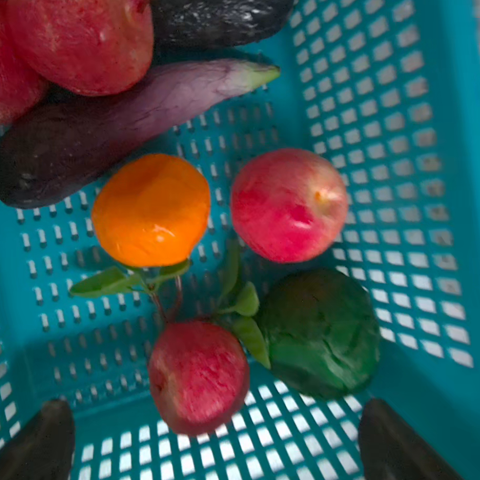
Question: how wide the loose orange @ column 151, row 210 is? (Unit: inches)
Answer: Roughly 2 inches.

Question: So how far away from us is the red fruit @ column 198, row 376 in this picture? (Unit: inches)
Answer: Roughly 7 inches.

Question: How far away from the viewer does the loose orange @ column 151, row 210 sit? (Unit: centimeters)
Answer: Roughly 16 centimeters.

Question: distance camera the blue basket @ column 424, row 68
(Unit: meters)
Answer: Roughly 0.15 meters.

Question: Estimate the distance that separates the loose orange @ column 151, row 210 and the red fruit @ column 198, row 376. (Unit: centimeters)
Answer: Roughly 8 centimeters.

